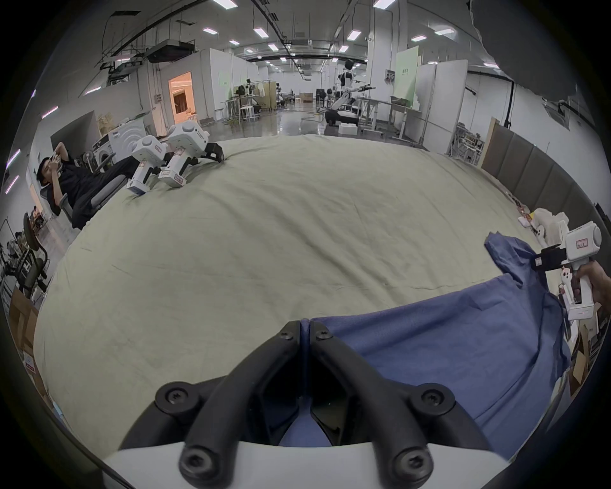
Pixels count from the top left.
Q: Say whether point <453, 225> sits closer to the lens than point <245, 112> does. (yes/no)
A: yes
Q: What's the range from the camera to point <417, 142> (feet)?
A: 9
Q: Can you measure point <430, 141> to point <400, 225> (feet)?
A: 11
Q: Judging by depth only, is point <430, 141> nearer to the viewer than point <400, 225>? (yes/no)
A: no
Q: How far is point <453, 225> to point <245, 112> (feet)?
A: 18
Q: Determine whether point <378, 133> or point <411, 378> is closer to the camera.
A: point <411, 378>
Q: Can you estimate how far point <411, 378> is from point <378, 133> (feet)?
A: 13
